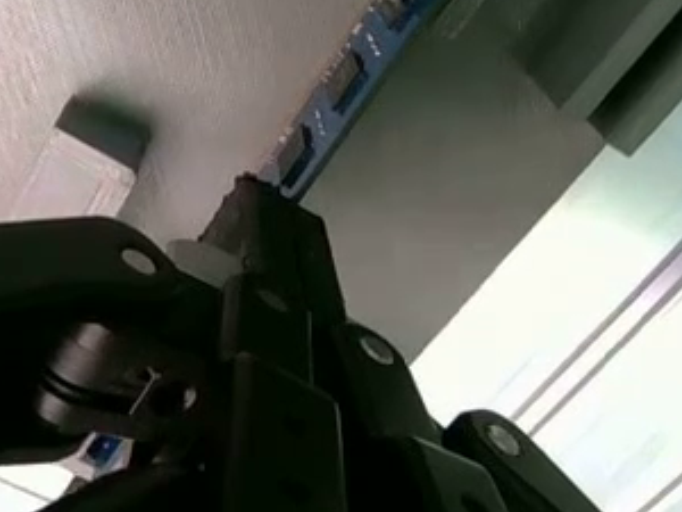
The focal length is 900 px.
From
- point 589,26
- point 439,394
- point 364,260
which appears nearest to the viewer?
point 589,26

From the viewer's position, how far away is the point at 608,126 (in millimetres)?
153

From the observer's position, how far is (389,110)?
17.2 centimetres

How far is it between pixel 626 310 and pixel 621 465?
4.5 cm

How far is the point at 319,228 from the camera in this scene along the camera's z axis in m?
0.157

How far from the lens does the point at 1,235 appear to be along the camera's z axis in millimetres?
104

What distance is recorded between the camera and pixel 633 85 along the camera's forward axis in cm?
15.1

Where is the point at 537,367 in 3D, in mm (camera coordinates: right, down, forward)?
(43, 25, 209)

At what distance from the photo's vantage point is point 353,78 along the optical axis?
0.505 feet

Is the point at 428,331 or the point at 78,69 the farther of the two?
the point at 428,331

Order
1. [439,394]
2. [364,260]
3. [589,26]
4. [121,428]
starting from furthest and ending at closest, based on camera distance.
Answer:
1. [439,394]
2. [364,260]
3. [589,26]
4. [121,428]

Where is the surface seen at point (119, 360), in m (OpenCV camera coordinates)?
(-0.027, 0.013, 0.108)

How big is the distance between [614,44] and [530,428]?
0.103 m

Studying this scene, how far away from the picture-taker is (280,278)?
13.2 cm

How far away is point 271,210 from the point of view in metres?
0.152

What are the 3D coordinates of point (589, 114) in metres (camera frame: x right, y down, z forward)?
(0.038, -0.022, 0.150)

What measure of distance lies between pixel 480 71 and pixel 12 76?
8.5 centimetres

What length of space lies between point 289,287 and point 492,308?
0.258ft

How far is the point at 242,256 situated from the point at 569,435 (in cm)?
11.3

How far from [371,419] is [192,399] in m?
0.022

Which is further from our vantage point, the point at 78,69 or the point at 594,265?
the point at 594,265

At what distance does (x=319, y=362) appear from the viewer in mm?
125

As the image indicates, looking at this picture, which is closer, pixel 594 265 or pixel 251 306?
pixel 251 306
